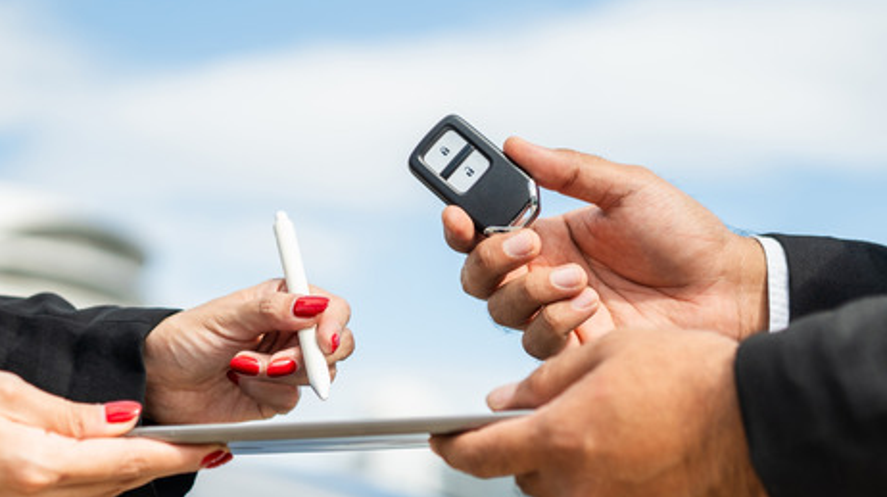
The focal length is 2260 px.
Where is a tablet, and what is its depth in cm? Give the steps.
Position in the image: (325, 434)
Endpoints: (129, 434), (528, 411)
Size in the image = √((528 - 129)² + (434 - 411)²) = 400 px
True size ≈ 19.6 cm
Depth = focal length × true size / size in the image = 2260 × 19.6 / 400 = 110.7 cm
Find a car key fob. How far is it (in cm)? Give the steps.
Position in the image: (475, 177)
Endpoints: (423, 139), (532, 219)
Size in the image = √((532 - 423)² + (219 - 139)²) = 135 px
True size ≈ 8.4 cm
Depth = focal length × true size / size in the image = 2260 × 8.4 / 135 = 140.6 cm
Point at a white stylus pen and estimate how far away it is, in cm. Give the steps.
Position in the image: (302, 290)
Endpoints: (279, 212), (323, 398)
Size in the image = √((323 - 279)² + (398 - 212)²) = 191 px
True size ≈ 11.1 cm
Depth = focal length × true size / size in the image = 2260 × 11.1 / 191 = 131.3 cm
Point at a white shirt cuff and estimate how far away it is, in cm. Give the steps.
Position in the image: (774, 284)
Endpoints: (768, 236), (776, 331)
Size in the image = √((776 - 768)² + (331 - 236)²) = 95 px
True size ≈ 6.0 cm
Depth = focal length × true size / size in the image = 2260 × 6.0 / 95 = 142.7 cm
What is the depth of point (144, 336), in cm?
134.0
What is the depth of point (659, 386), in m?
1.12
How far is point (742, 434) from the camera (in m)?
1.11
